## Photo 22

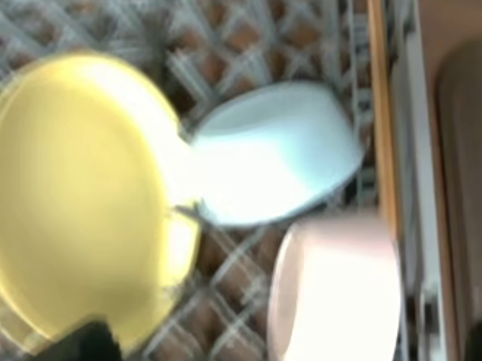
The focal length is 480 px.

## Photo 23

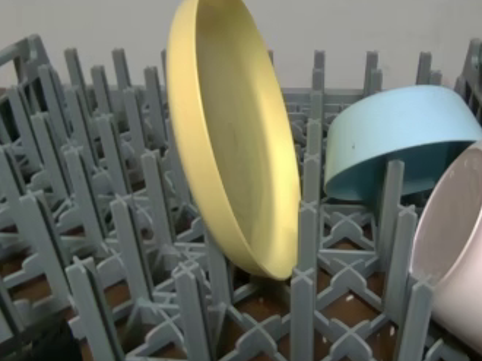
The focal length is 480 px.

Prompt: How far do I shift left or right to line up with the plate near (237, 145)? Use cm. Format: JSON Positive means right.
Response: {"right_cm": -3.2}

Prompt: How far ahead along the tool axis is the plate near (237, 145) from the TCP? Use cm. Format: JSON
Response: {"answer_cm": 23.4}

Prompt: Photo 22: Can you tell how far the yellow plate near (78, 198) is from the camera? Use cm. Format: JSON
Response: {"answer_cm": 30.1}

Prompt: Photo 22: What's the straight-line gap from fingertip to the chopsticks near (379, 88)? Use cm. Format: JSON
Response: {"answer_cm": 26.8}

